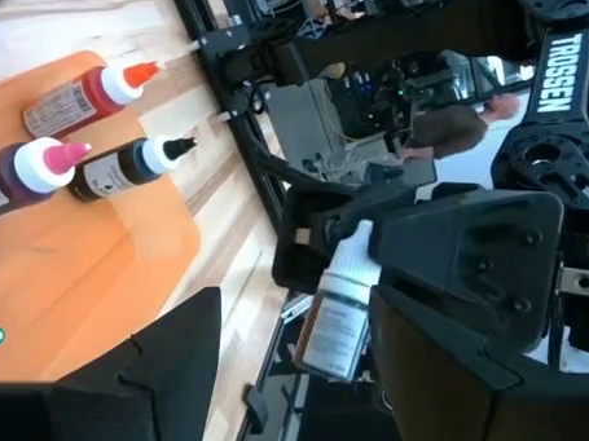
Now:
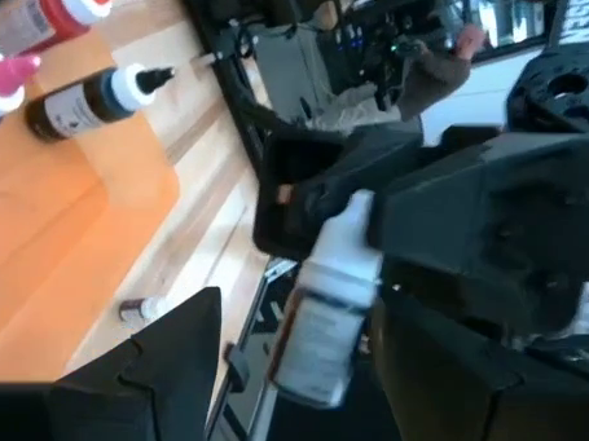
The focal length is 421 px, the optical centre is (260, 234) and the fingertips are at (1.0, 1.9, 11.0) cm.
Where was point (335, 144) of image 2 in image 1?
[346, 194]
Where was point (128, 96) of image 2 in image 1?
[157, 162]
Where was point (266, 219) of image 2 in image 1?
[284, 258]
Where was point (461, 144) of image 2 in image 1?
[446, 194]
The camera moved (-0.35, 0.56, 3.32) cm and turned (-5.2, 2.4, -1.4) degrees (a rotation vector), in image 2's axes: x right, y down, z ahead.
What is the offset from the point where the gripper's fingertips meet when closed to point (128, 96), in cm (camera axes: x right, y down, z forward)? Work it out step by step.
Same point in image 1: (157, 162)
Lens distortion: small
Corrected for the turn = (157, 162) rotated by (5.2, -2.4, 1.4) degrees = (138, 118)
Parallax in y = 118 - 96 = 22 px
Pixels from centre = 118 - 234 = -116 px
Depth = (focal length * move down - pixels from centre * move ahead) / parallax = (421 * 0.56 - (-116) * 3.32) / 22 = (235.76 - (-385.12)) / 22 = 620.88 / 22 = 28.2 cm
Right of the camera = (x - centre x) * depth / focal length = (128 - 260) * 28.2 / 421 = -8.8 cm
Down from the camera = (y - centre y) * depth / focal length = (96 - 234) * 28.2 / 421 = -9.2 cm
From the fingertips = (right, down, depth) - fingertips = (-8.8, -9.2, 28.2) - (1.0, 1.9, 11.0) = (-9.8, -11.1, 17.2) cm
Would the fingertips close on that exact spot? no
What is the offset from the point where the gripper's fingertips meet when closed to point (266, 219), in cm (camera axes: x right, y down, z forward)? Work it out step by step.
Same point in image 1: (284, 258)
Lens distortion: small
Corrected for the turn = (284, 258) rotated by (5.2, -2.4, 1.4) degrees = (266, 220)
Parallax in y = 220 - 219 = 1 px, too small to triangulate
Estimated depth ≈ 21.2 cm
Right of the camera = (x - centre x) * depth / focal length = (266 - 260) * 21.2 / 421 = 0.3 cm
Down from the camera = (y - centre y) * depth / focal length = (219 - 234) * 21.2 / 421 = -0.8 cm
From the fingertips = (right, down, depth) - fingertips = (0.3, -0.8, 21.2) - (1.0, 1.9, 11.0) = (-0.7, -2.7, 10.2) cm
Would the fingertips close on that exact spot? no
